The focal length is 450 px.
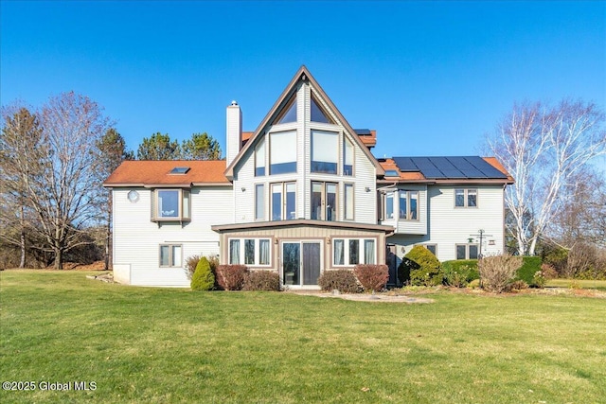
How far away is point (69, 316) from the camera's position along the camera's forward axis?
11516 mm

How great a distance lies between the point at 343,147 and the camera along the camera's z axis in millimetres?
22125

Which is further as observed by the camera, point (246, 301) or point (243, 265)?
point (243, 265)

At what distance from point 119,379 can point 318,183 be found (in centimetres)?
1556

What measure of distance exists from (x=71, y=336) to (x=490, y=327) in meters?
9.06

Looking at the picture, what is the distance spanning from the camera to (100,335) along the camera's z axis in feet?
30.6

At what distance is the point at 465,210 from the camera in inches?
963

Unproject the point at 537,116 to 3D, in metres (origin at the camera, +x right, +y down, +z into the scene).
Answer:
(16.28, -5.92, 31.42)

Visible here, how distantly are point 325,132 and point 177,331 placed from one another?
14118mm

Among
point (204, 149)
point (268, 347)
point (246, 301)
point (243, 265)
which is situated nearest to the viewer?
point (268, 347)

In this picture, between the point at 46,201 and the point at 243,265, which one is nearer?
the point at 243,265

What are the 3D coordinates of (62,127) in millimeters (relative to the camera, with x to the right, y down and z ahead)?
(-18343, -5694, 34438)

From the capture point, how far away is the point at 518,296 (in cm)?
1625

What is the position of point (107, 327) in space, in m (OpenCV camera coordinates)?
(-4.32, 2.78, 9.98)

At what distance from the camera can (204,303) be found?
46.8ft

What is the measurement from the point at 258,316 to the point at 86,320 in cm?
414

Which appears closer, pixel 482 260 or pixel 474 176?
pixel 482 260

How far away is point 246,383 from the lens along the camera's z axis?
6422 mm

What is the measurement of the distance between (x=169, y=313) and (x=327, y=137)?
494 inches

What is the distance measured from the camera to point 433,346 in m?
8.41

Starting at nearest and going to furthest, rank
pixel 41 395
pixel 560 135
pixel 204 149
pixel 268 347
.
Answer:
1. pixel 41 395
2. pixel 268 347
3. pixel 560 135
4. pixel 204 149

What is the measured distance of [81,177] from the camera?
119 feet

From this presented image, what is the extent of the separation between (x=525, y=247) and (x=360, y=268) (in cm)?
1860
